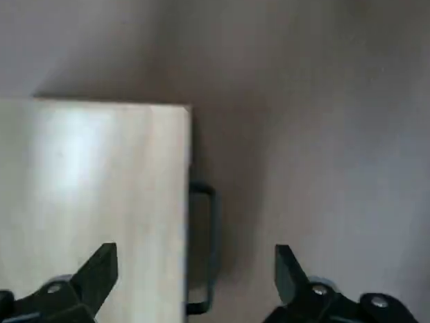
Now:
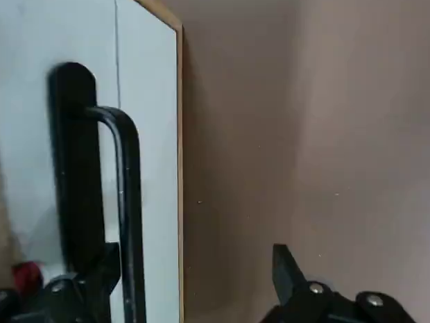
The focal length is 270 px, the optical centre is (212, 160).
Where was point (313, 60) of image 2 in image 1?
[269, 135]
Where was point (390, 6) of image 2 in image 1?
[305, 112]
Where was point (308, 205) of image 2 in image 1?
[265, 211]
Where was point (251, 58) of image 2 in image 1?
[236, 131]
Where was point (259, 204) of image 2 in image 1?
[238, 212]
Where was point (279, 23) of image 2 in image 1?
[252, 114]
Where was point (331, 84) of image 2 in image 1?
[278, 148]
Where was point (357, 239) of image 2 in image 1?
[289, 226]
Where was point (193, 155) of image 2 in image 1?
[198, 185]
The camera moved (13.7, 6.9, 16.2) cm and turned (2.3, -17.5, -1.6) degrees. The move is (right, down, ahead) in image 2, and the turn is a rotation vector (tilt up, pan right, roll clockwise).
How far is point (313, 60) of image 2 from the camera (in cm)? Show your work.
Match in image 1: (269, 135)
Lens distortion: small
Without the rotation = (269, 135) rotated by (-2.3, 17.5, 1.6) degrees = (365, 147)
Disparity in y = 147 - 60 = 87 px
Pixels from centre = 147 - 160 = -13 px
Depth = (focal length · move down - pixels from centre · move ahead) / disparity = (270 · 6.9 - (-13) · 16.2) / 87 = (1863 - (-210.6)) / 87 = 2073.6 / 87 = 23.8 cm
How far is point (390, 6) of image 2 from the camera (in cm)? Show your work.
Match in image 1: (305, 112)
Lens distortion: small
Without the rotation = (305, 112) rotated by (-2.3, 17.5, 1.6) degrees = (412, 120)
Disparity in y = 120 - 6 = 114 px
Pixels from centre = 120 - 160 = -40 px
Depth = (focal length · move down - pixels from centre · move ahead) / disparity = (270 · 6.9 - (-40) · 16.2) / 114 = (1863 - (-648)) / 114 = 2511 / 114 = 22.0 cm
